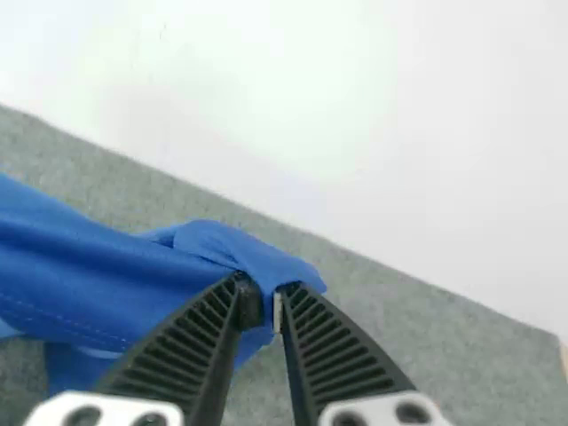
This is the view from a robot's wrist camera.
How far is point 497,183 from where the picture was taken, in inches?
19.0
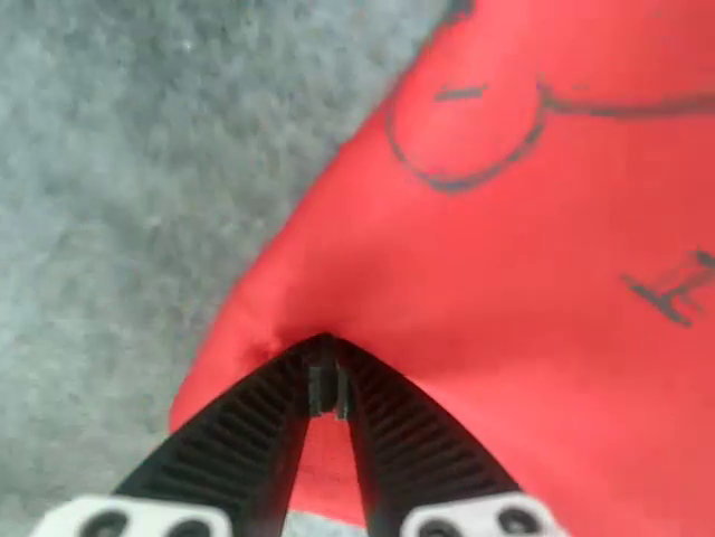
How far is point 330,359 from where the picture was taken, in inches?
4.7
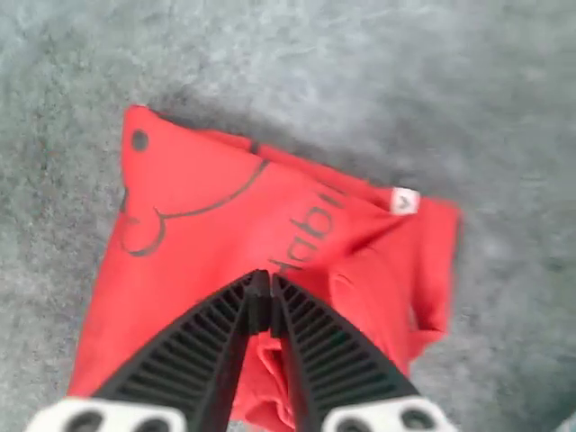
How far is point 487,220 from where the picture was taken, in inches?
7.7
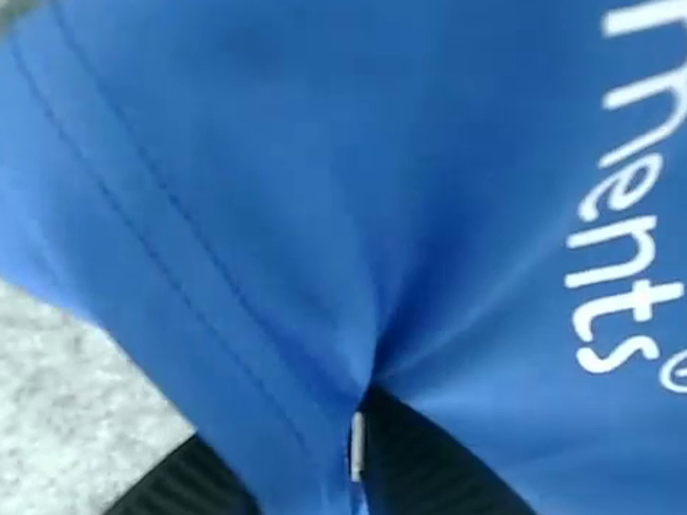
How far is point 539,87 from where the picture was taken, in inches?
3.3
